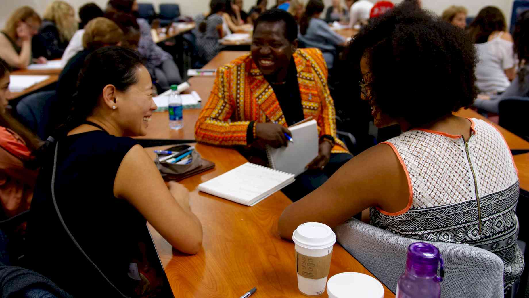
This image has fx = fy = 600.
**Determine whether the clear plastic water bottle located at <175, 109> is narrower than 0.02 meters. Format: JSON**
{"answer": false}

**whats closer to the camera the white cup lid on table located at <314, 235> or the spiral notebook located at <247, 183>
Format: JSON**
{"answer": "white cup lid on table"}

**Find the bigger object: the white cup lid on table located at <314, 235> or the clear plastic water bottle located at <175, 109>. Format: JSON**
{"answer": "clear plastic water bottle"}

**What does the spiral notebook located at <247, 183> measure lengthwise, in metres? Format: JSON**
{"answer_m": 0.3}

**Range to the clear plastic water bottle located at <175, 109>, in metres? Format: JSON**
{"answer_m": 2.4}

